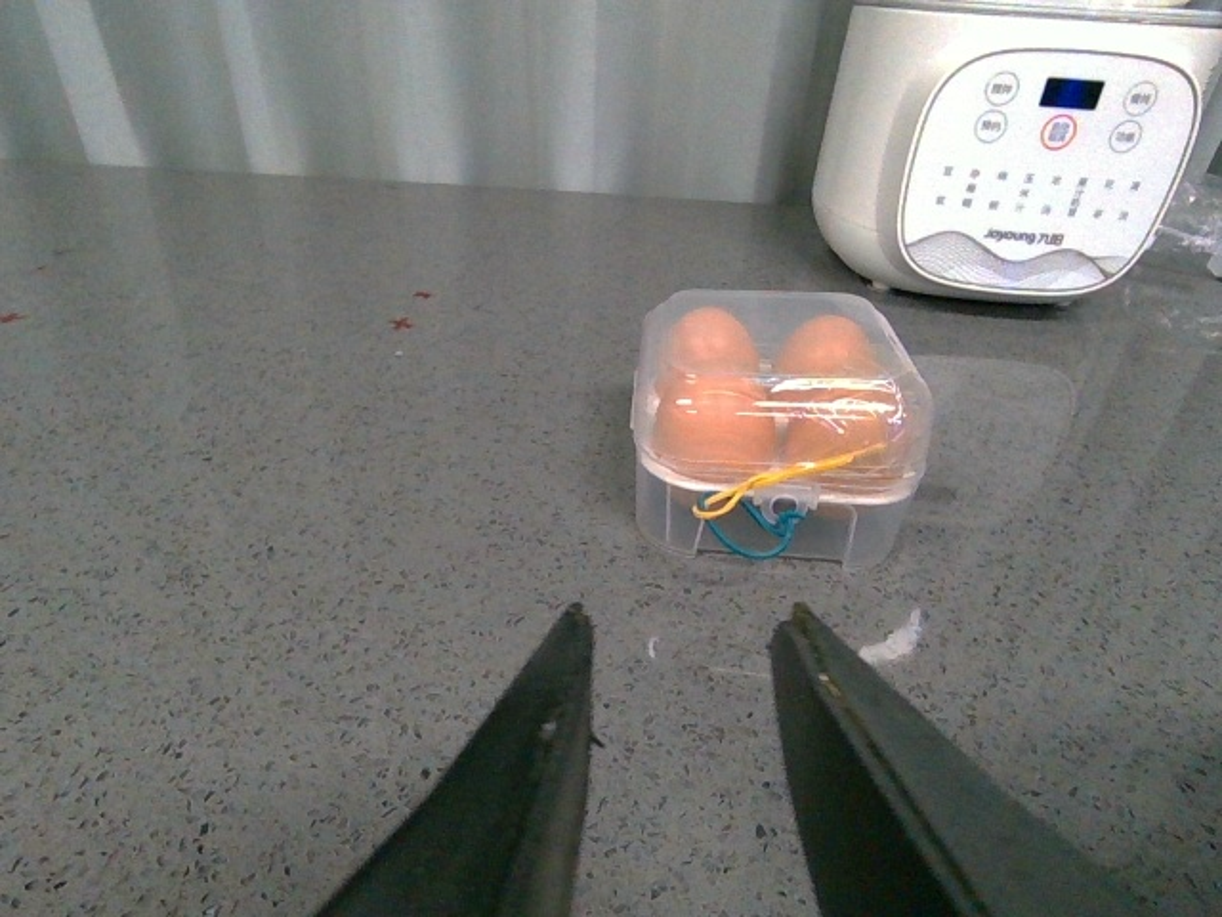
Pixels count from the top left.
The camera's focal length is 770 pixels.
(1) Is the egg at pixel (715, 428)'s width under 0.63 inches?
[1] No [2] Yes
Solution: 1
(2) Give an estimate of the distance between the box at pixel (783, 405) and the egg at pixel (715, 428).
[1] 0.4 inches [2] 0.9 inches
Solution: 2
(3) Range to the box?
[1] 4.8 inches [2] 9.6 inches
Solution: 2
(4) what is distance of the egg at pixel (715, 428) to the camera
[1] 9.7 inches [2] 6.4 inches
Solution: 1
